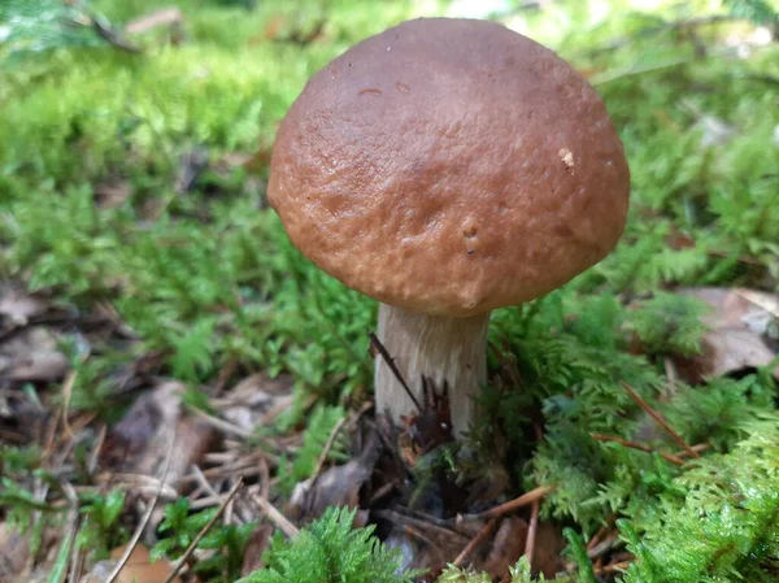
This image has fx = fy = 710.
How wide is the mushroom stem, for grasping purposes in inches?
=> 1.1 inches
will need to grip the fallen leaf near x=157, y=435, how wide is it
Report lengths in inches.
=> 1.2 inches
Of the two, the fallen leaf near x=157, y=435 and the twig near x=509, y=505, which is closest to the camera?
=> the twig
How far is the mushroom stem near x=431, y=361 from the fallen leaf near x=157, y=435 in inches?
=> 3.8 inches
